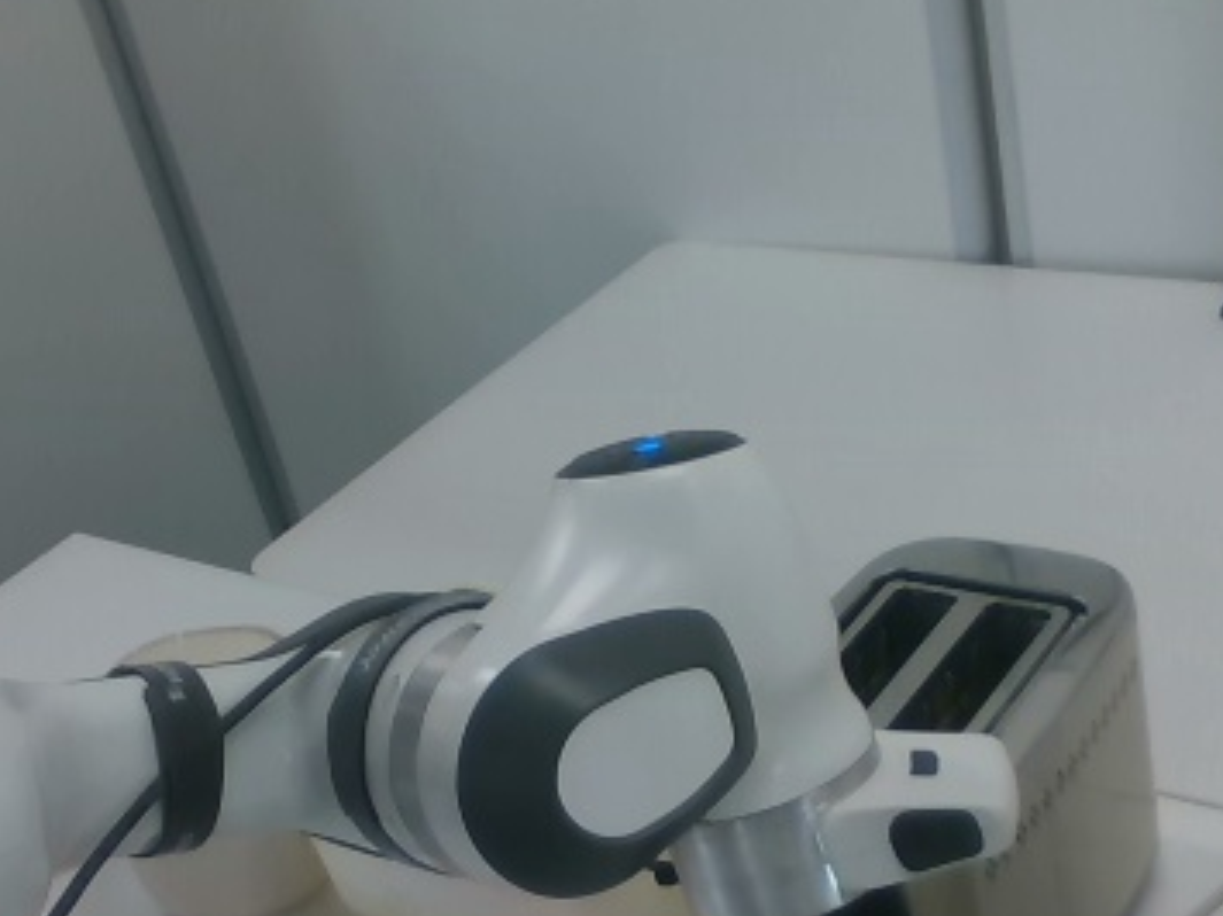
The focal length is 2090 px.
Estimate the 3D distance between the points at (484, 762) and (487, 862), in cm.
3.5
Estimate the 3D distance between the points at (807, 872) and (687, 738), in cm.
9.0
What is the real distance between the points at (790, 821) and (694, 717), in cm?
7.3
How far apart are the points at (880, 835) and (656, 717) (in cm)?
11.3
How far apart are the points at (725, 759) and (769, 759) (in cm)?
3.9
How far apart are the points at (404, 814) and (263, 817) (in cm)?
7.1
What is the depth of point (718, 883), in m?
0.757
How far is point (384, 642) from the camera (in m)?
0.736
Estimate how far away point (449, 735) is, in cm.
67.4
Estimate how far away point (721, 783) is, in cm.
70.7
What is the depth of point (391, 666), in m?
0.719
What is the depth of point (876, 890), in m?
0.783
